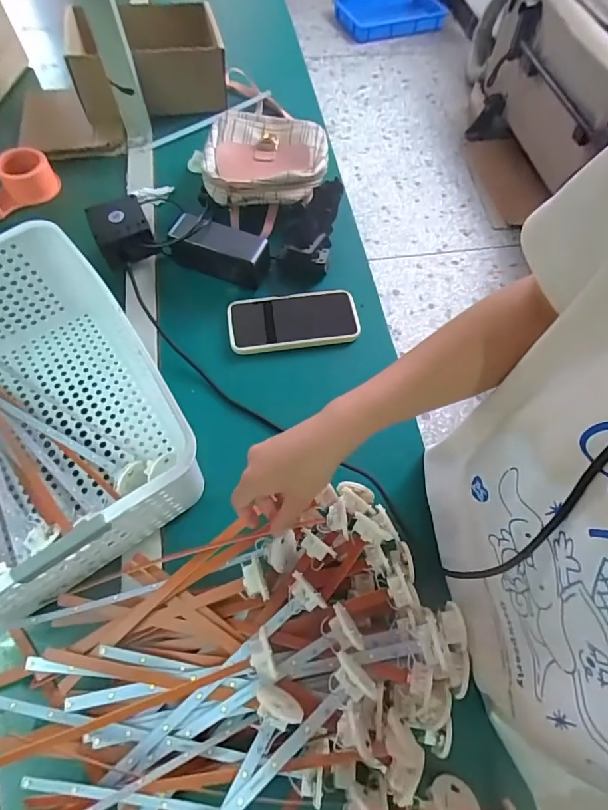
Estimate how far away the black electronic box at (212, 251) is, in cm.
59.5
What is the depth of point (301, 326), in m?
0.57
